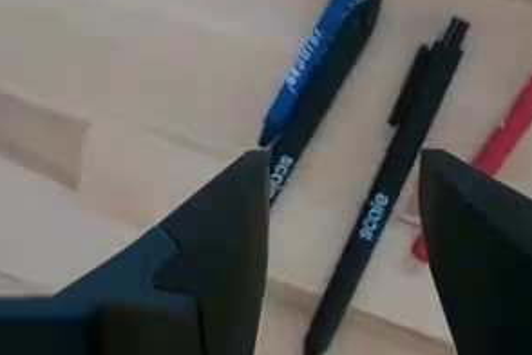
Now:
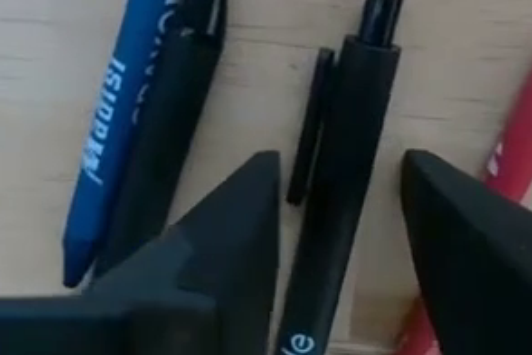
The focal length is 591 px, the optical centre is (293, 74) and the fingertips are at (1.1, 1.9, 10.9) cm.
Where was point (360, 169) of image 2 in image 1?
[429, 113]
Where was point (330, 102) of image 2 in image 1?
[419, 75]
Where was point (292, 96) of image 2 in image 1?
[402, 65]
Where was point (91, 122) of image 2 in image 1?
[295, 60]
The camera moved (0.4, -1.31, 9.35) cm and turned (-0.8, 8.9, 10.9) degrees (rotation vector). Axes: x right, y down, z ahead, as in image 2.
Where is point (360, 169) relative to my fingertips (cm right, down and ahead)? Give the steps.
Same point in image 1: (429, 113)
Lens distortion: small
With the camera's turn undone = (429, 113) rotated by (0.8, -8.9, -10.9) degrees = (339, 87)
Shift in y = 87 - 169 = -82 px
Pixels from centre = 87 - 74 = 13 px
Depth = (focal length · move down - pixels from centre · move ahead) / shift = (591 · (-1.31) - 13 · 9.35) / (-82) = (-774.21 - 121.55) / (-82) = -895.76 / (-82) = 10.9 cm
Right of the camera = (x - centre x) · depth / focal length = (360 - 293) · 10.9 / 591 = 1.2 cm
Down from the camera = (y - centre y) · depth / focal length = (169 - 74) · 10.9 / 591 = 1.8 cm
From the fingertips = (right, down, depth) - fingertips = (1.2, 1.8, 10.9) - (1.1, 1.9, 10.9) = (0.1, -0.1, 0.0) cm
Is that point where the fingertips would close? yes
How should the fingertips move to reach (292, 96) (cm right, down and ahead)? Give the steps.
Same point in image 1: (402, 65)
Lens distortion: small
With the camera's turn undone = (402, 65) rotated by (0.8, -8.9, -10.9) degrees = (305, 45)
Shift in y = 45 - 96 = -51 px
Pixels from centre = 45 - 74 = -29 px
Depth = (focal length · move down - pixels from centre · move ahead) / shift = (591 · (-1.31) - (-29) · 9.35) / (-51) = (-774.21 - (-271.15)) / (-51) = -503.06 / (-51) = 9.9 cm
Right of the camera = (x - centre x) · depth / focal length = (292 - 293) · 9.9 / 591 = 0.0 cm
Down from the camera = (y - centre y) · depth / focal length = (96 - 74) · 9.9 / 591 = 0.4 cm
From the fingertips = (right, down, depth) - fingertips = (0.0, 0.4, 9.9) - (1.1, 1.9, 10.9) = (-1.1, -1.5, -1.0) cm
Is that point where the fingertips would close? maybe
